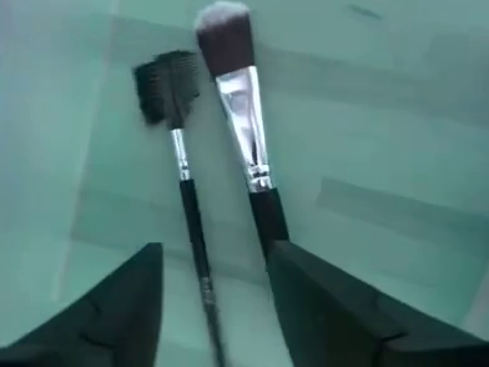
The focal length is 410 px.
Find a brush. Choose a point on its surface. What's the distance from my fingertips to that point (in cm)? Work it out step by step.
Where the fingertips would meet: at (226, 264), depth: about 10.9 cm
Brush: at (223, 35), depth: about 15.0 cm
Forward = object depth - fingertip depth = 15.0 - 10.9 = 4.1 cm
Right of the fingertips: about 0.3 cm
Down from the fingertips: about -7.7 cm
Total distance = sqrt(forward^2 + right^2 + down^2) = sqrt(4.1^2 + 0.3^2 + (-7.7)^2) = 8.7 cm
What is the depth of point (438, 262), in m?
0.15
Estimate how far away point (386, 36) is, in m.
0.15
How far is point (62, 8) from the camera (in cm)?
17.0
